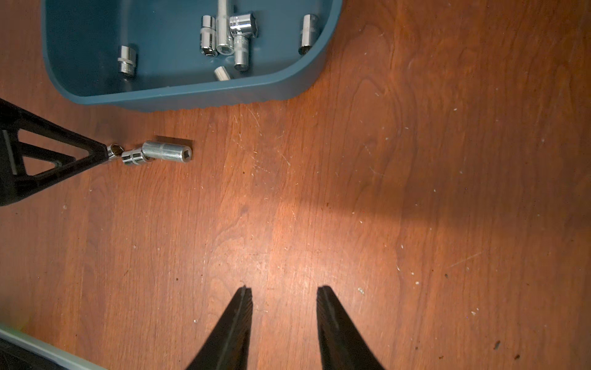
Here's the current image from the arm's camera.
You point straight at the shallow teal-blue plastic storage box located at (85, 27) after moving twenty centimetres to the left and twelve centimetres up.
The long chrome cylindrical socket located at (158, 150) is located nineteen centimetres from the end effector's fingertips.
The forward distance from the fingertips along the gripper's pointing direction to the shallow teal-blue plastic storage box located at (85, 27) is eighteen centimetres.
